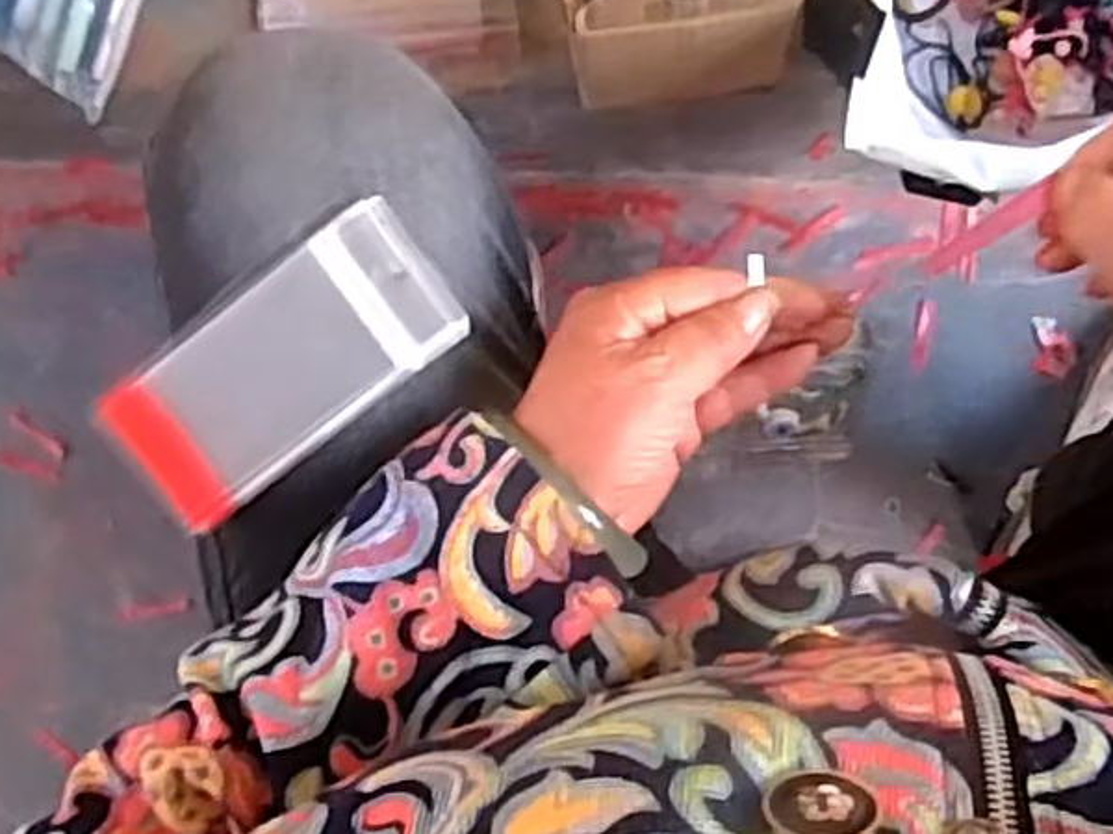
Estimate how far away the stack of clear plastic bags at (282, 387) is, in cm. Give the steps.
Endpoints: (142, 476), (427, 257)
Actual size ≈ 12.0 cm
Apparent size = √((427 - 142)² + (476 - 257)²) = 359 px
Focal length ≈ 1150 px
Depth = focal length × actual size / apparent size = 1150 × 12.0 / 359 = 38.4 cm
